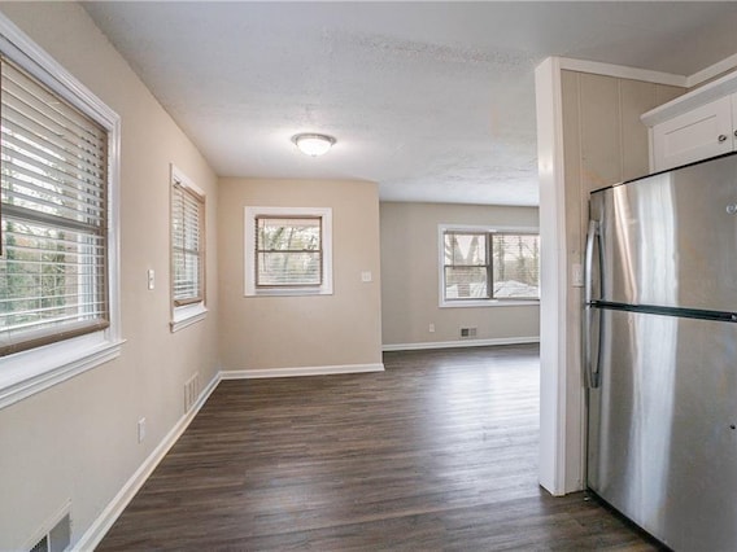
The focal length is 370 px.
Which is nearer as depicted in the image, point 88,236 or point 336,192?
point 88,236

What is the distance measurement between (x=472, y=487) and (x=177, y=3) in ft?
9.44

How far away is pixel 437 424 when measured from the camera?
3078 millimetres

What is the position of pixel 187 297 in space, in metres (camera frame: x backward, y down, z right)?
(-3.39, 0.19, -1.62)

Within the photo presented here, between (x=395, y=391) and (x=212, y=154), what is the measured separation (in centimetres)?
308

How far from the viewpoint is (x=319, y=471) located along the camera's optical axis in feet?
7.79

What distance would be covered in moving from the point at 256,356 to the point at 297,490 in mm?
2652

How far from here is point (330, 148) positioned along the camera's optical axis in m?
3.48

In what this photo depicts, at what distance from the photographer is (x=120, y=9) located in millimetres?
1687

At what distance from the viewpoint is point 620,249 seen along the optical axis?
1814 mm

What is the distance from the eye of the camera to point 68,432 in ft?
5.14

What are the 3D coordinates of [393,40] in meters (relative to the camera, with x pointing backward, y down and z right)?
(-1.88, -1.20, 0.13)

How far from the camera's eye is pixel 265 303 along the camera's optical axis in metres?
4.63

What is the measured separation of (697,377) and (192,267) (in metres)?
3.76

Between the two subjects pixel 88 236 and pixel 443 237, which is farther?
pixel 443 237

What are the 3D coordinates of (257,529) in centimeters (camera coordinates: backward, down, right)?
(-184, 125, -54)

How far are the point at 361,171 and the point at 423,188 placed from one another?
4.06 ft

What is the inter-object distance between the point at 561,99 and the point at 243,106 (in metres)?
2.07

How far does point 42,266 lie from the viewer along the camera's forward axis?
4.96ft

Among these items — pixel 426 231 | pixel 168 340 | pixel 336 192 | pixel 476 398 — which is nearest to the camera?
pixel 168 340

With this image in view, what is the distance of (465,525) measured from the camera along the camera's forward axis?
1821 mm

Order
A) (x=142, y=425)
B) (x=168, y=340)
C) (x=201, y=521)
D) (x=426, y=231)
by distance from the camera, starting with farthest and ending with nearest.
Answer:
(x=426, y=231) > (x=168, y=340) > (x=142, y=425) > (x=201, y=521)

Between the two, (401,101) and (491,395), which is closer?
(401,101)
